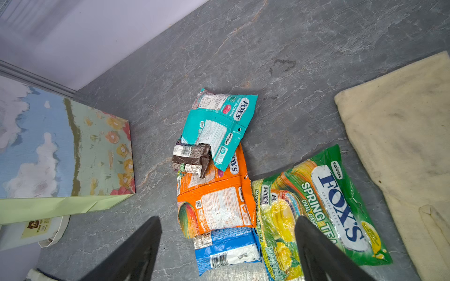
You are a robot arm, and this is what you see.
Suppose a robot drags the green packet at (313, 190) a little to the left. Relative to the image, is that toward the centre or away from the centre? toward the centre
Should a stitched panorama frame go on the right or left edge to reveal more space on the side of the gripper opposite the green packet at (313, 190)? left
